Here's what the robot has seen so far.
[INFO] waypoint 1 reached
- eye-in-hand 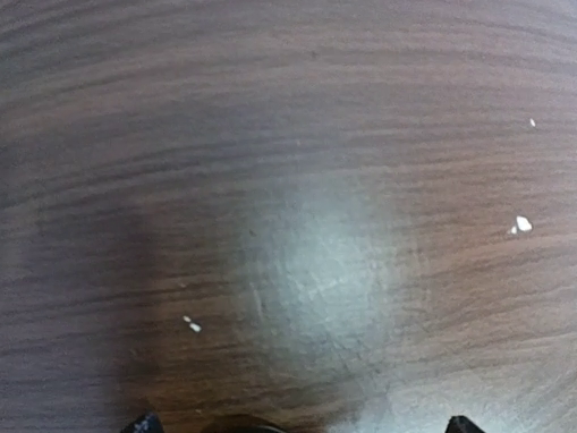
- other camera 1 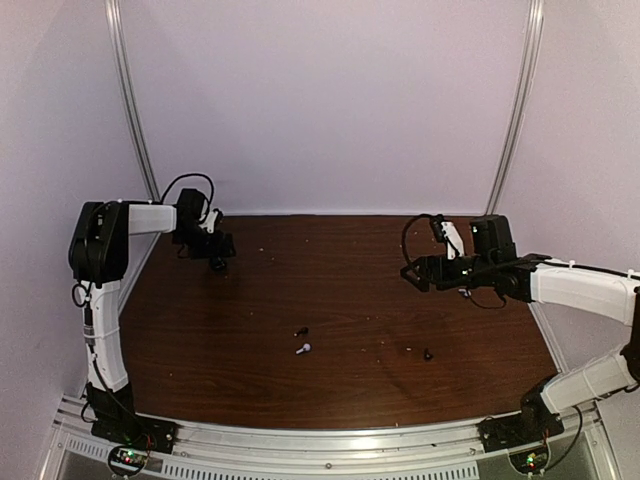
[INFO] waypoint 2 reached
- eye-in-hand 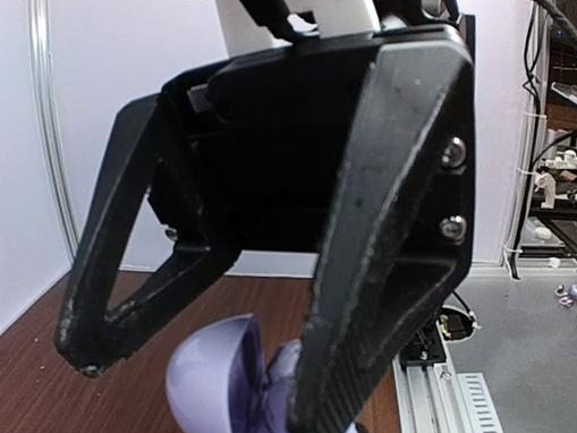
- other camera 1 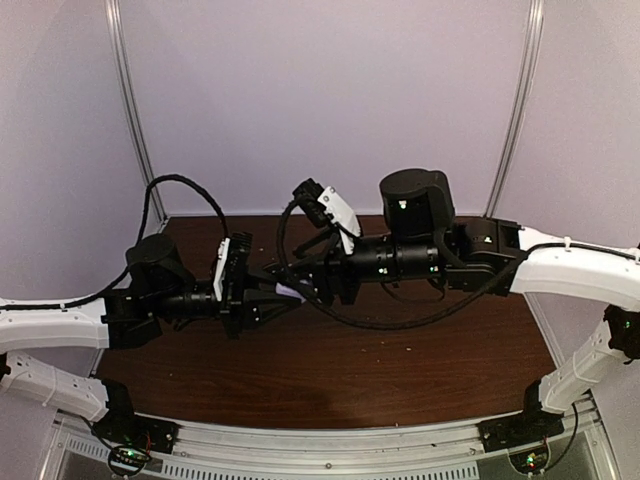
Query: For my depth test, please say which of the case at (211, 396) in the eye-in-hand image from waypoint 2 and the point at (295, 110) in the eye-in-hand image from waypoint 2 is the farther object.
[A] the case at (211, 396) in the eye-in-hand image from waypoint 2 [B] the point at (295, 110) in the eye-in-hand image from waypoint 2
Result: [B]
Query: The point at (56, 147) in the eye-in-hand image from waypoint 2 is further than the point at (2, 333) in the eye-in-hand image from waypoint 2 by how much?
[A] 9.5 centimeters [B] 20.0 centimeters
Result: [B]
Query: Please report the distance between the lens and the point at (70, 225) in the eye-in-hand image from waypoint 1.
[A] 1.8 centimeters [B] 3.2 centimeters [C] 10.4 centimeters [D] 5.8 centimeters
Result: [C]
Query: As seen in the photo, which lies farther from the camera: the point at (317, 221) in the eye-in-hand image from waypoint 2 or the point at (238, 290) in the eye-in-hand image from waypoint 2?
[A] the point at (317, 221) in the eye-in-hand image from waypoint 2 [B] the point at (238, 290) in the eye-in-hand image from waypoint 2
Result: [B]
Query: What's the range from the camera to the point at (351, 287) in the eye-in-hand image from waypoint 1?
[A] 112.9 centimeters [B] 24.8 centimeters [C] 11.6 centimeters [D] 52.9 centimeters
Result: [C]
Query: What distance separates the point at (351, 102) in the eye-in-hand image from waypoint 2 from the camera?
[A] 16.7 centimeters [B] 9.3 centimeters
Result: [B]
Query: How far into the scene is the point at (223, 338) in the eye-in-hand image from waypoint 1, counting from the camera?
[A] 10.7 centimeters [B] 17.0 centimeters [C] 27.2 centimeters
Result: [A]
